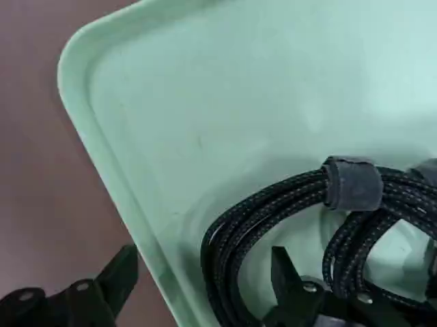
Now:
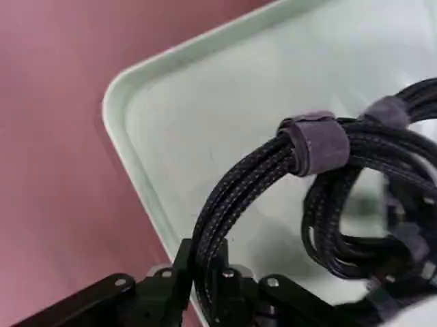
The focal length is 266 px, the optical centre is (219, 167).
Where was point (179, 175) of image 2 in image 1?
[155, 161]
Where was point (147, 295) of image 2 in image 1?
on the gripper
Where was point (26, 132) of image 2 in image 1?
out of view
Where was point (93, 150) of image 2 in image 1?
[48, 126]
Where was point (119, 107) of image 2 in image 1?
[81, 72]
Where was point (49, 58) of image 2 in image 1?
out of view
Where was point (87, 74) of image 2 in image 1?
[37, 26]
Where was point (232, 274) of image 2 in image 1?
on the gripper
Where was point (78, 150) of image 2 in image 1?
[28, 125]
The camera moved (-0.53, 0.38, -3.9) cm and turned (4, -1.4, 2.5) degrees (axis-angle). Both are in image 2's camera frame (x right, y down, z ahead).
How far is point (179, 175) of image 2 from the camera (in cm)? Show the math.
Same point in image 1: (155, 161)
Lens distortion: small
Without the rotation = (155, 161) rotated by (-4, 1.4, -2.5) degrees = (162, 182)
Shift in x = 162 - 179 = -17 px
Pixels from centre = 162 - 219 = -57 px
Depth = (focal length * move right - pixels from centre * move ahead) / shift = (266 * (-0.53) - (-57) * (-3.9)) / (-17) = (-140.98 - 222.3) / (-17) = -363.28 / (-17) = 21.4 cm
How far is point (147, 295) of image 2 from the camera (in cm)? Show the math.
Same point in image 1: it moves with the camera, so can't triangulate
Depth: about 9.3 cm
